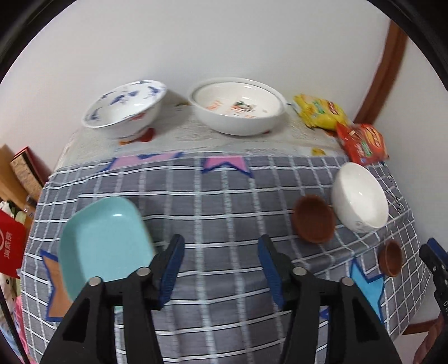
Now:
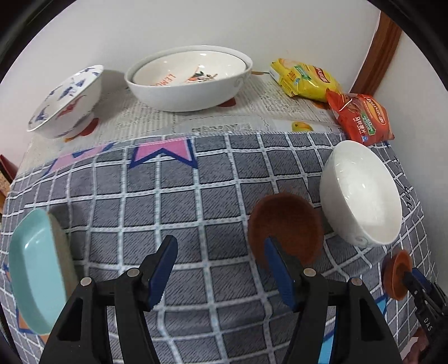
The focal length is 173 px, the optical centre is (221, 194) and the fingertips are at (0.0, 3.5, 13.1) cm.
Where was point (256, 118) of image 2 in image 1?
[287, 144]
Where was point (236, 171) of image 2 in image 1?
[278, 181]
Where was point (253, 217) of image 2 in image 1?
[293, 211]
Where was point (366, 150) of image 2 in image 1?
[363, 170]
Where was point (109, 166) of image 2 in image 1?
[183, 169]
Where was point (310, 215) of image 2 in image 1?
[327, 210]
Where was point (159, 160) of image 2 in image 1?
[224, 170]
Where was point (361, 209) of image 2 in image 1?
[360, 209]
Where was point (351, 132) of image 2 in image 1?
[352, 155]
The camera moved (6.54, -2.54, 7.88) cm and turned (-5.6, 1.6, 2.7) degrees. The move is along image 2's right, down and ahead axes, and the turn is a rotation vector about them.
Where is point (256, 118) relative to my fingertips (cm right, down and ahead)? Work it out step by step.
In image 1: (287, 144)
Lens distortion: too large to triangulate
Depth ≈ 22.2 cm
Right of the camera ≈ 4.9 cm
Down from the camera ≈ -10.7 cm
From the fingertips = (right, down, depth) - fingertips = (4.9, -10.7, 22.2) - (0.0, 3.5, 13.1) = (4.9, -14.2, 9.1) cm
Would closing now pinch that exact spot? no
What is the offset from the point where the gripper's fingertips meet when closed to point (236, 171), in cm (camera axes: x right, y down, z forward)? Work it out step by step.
In image 1: (278, 181)
Lens distortion: too large to triangulate
Depth ≈ 18.3 cm
Right of the camera = (x - centre x) * depth / focal length = (236 - 221) * 18.3 / 173 = 1.6 cm
Down from the camera = (y - centre y) * depth / focal length = (171 - 194) * 18.3 / 173 = -2.4 cm
From the fingertips = (right, down, depth) - fingertips = (1.6, -2.4, 18.3) - (0.0, 3.5, 13.1) = (1.6, -5.9, 5.2) cm
Would closing now pinch that exact spot? no
